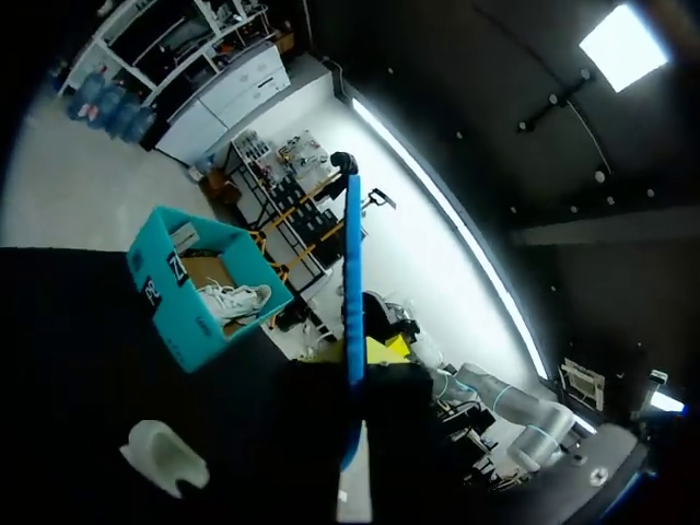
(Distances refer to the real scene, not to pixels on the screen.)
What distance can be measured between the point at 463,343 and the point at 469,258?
1.369m

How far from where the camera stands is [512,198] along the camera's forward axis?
2.715m

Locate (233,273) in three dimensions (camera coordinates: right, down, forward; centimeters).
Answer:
(-41.2, 5.7, 70.1)

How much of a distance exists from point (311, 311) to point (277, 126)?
2917 millimetres

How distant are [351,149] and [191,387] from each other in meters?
3.553

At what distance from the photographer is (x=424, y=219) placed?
325.2cm

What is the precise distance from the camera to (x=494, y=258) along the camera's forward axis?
9.506ft

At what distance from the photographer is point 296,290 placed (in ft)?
10.265

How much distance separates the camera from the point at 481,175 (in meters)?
2.986

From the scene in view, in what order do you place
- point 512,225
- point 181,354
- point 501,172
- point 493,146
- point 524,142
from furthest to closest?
1. point 512,225
2. point 501,172
3. point 493,146
4. point 524,142
5. point 181,354

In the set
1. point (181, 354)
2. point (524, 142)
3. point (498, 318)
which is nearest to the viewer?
point (181, 354)

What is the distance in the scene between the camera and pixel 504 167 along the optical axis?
2.476m

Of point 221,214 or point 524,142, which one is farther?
point 221,214

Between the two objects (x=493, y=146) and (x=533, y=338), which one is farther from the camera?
(x=533, y=338)

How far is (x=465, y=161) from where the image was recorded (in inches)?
117.89

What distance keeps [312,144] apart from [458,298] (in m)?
3.280

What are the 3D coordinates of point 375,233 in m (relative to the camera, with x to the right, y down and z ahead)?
(0.287, -0.331, 3.227)

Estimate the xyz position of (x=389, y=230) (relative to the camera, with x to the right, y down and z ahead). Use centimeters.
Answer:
(49.1, -38.0, 323.5)

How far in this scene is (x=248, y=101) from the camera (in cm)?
232.9

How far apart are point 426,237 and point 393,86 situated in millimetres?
2526

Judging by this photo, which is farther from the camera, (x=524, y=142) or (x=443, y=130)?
(x=443, y=130)

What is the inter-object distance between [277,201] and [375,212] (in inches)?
54.05

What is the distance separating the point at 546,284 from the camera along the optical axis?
115.32 inches
